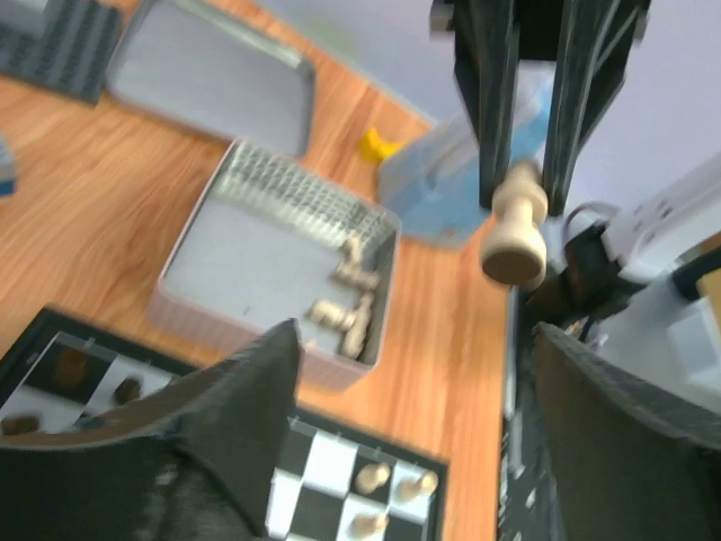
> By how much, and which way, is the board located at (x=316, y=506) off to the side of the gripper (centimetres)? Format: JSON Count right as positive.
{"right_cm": -7.2}
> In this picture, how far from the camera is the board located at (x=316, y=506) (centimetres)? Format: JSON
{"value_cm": 33.5}
